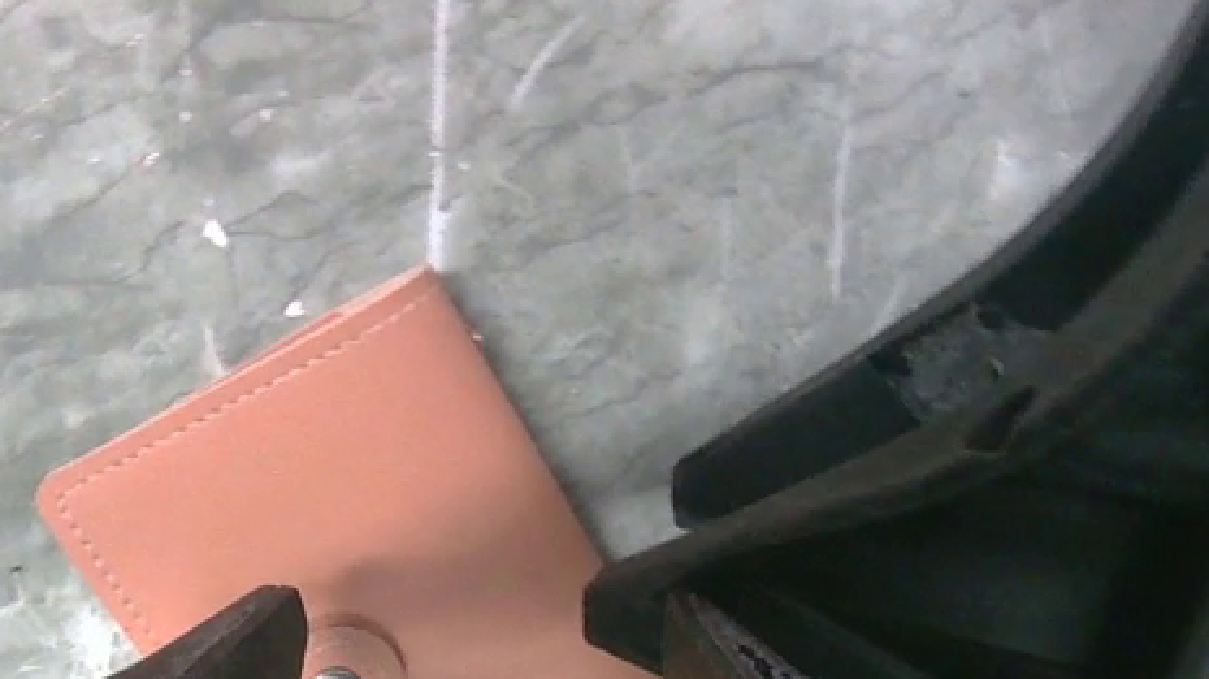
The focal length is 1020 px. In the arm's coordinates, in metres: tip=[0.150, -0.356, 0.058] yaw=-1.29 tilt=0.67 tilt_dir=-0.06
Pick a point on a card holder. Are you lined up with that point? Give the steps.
Card holder: at (362, 469)
Spot straight below the gripper: (490, 568)
Offset right in the picture ≈ -0.021 m
Offset up in the picture ≈ 0.018 m
Picture right, in the arm's axes = (cos(yaw), sin(yaw)) = (cos(-1.29), sin(-1.29)) = (0.277, -0.961)
Picture up, in the arm's axes = (-sin(yaw), cos(yaw)) = (0.961, 0.277)
Move = offset right * picture right + offset up * picture up = -0.021 * (0.277, -0.961) + 0.018 * (0.961, 0.277) = (0.011, 0.025) m
Target = tip + move = (0.150, -0.356) + (0.011, 0.025) = (0.161, -0.331) m
Length of the move = sqrt(0.011^2 + 0.025^2) = 0.027 m
Lined up (within 0.02 m)? 0.027 >= 0.02, so no
